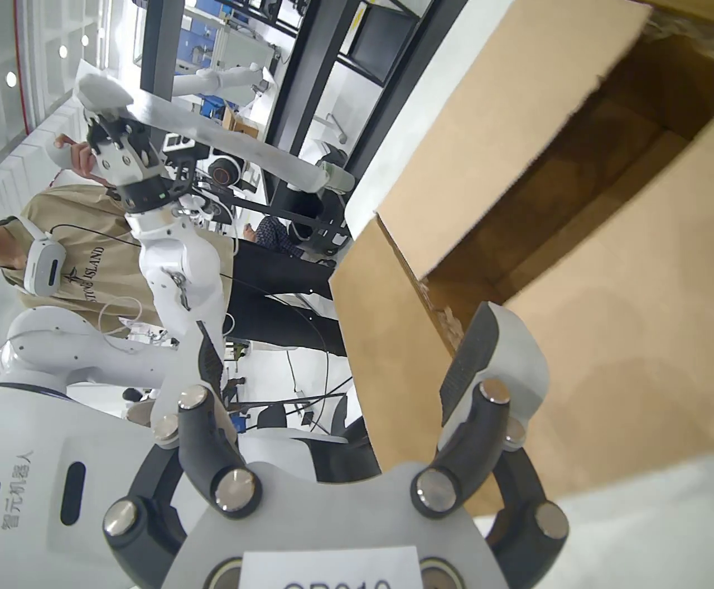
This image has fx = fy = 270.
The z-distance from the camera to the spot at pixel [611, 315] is 12.0 centimetres.
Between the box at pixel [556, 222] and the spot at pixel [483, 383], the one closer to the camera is the spot at pixel [483, 383].
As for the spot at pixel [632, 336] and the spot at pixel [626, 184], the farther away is the spot at pixel [626, 184].
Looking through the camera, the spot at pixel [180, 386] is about 8.8 centimetres away.
